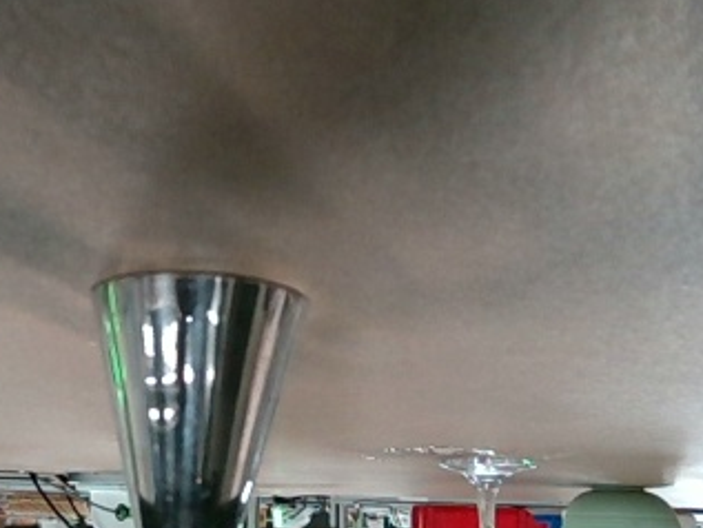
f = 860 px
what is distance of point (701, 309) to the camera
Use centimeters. 16.6
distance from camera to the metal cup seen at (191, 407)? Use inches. 5.7
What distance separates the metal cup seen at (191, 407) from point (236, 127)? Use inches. 2.8
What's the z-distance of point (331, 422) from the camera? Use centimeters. 36.9
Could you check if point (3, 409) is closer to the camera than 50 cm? Yep
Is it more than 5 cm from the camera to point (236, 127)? Yep
